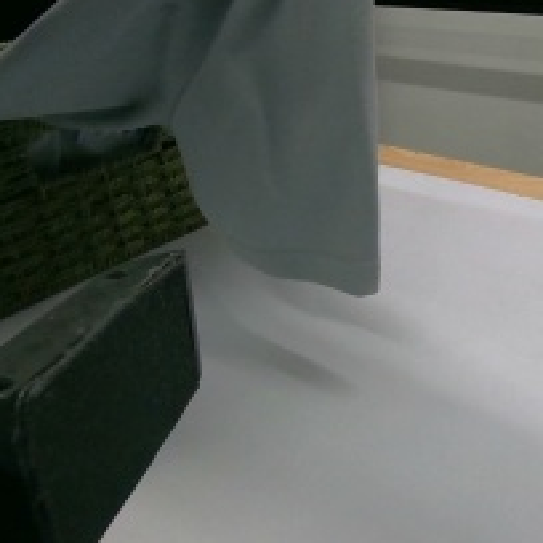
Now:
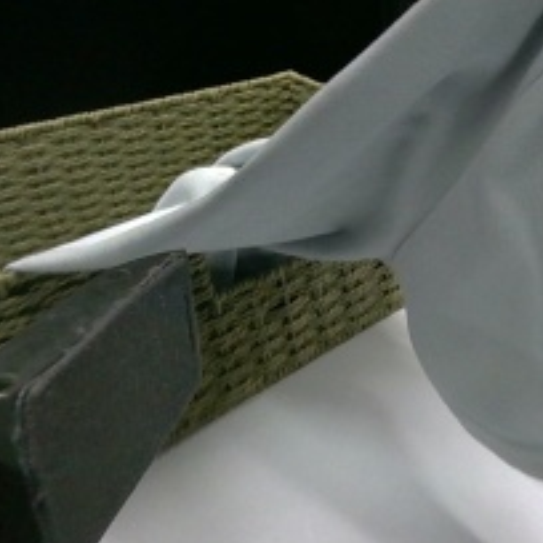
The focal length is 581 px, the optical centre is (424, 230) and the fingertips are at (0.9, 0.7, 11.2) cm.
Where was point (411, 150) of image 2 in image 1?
[170, 30]
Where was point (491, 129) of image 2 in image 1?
[224, 17]
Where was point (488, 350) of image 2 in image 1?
[239, 176]
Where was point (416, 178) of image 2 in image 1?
[177, 53]
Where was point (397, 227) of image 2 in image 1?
[170, 94]
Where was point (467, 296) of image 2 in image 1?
[221, 137]
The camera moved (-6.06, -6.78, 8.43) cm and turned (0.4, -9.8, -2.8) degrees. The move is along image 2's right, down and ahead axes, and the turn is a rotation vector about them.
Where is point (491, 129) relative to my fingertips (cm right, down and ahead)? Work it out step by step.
In image 1: (224, 17)
Lens distortion: small
Corrected for the turn = (224, 17) rotated by (-0.4, 9.8, 2.8) degrees = (340, 23)
Disparity in x = 340 - 491 = -151 px
Pixels from centre = 340 - 424 = -84 px
Depth = (focal length * move right - pixels from centre * move ahead) / disparity = (581 * (-6.06) - (-84) * 8.43) / (-151) = (-3520.86 - (-708.12)) / (-151) = -2812.74 / (-151) = 18.6 cm
Right of the camera = (x - centre x) * depth / focal length = (491 - 424) * 18.6 / 581 = 2.1 cm
Down from the camera = (y - centre y) * depth / focal length = (129 - 230) * 18.6 / 581 = -3.2 cm
Offset = (right, down, depth) - fingertips = (2.1, -3.2, 18.6) - (0.9, 0.7, 11.2) = (1.2, -3.9, 7.4) cm
Between the fingers? no
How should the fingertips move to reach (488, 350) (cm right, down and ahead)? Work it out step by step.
In image 1: (239, 176)
Lens distortion: small
Corrected for the turn = (239, 176) rotated by (-0.4, 9.8, 2.8) degrees = (346, 176)
Disparity in y = 176 - 350 = -174 px
Pixels from centre = 176 - 230 = -54 px
Depth = (focal length * move down - pixels from centre * move ahead) / disparity = (581 * (-6.78) - (-54) * 8.43) / (-174) = (-3939.18 - (-455.22)) / (-174) = -3483.96 / (-174) = 20.0 cm
Right of the camera = (x - centre x) * depth / focal length = (488 - 424) * 20.0 / 581 = 2.2 cm
Down from the camera = (y - centre y) * depth / focal length = (350 - 230) * 20.0 / 581 = 4.1 cm
Offset = (right, down, depth) - fingertips = (2.2, 4.1, 20.0) - (0.9, 0.7, 11.2) = (1.3, 3.4, 8.8) cm
Between the fingers? no
